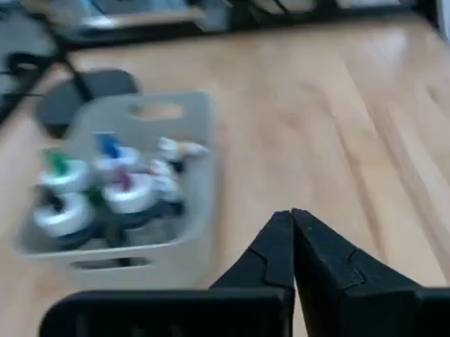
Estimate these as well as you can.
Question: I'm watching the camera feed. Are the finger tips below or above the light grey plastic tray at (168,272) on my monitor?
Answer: Above.

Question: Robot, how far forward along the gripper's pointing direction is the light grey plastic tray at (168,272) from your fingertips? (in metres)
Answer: 0.107 metres.

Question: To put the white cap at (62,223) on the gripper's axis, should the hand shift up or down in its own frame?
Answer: Down.

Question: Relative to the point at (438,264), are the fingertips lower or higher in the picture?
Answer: Higher.

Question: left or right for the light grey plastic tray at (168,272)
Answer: Left.

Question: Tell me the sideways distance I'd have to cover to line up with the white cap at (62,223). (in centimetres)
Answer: Left by 14.4 centimetres.

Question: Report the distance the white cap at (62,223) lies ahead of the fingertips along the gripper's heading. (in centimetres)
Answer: 9.3 centimetres.

